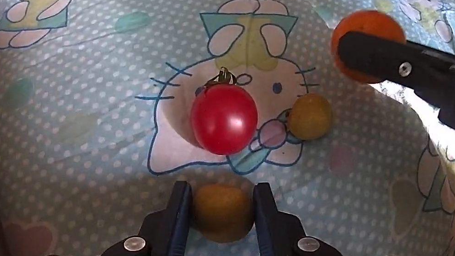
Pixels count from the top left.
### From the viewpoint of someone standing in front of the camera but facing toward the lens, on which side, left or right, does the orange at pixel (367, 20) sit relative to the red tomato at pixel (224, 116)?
left

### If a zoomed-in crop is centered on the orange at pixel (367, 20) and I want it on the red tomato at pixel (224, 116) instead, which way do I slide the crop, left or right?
left

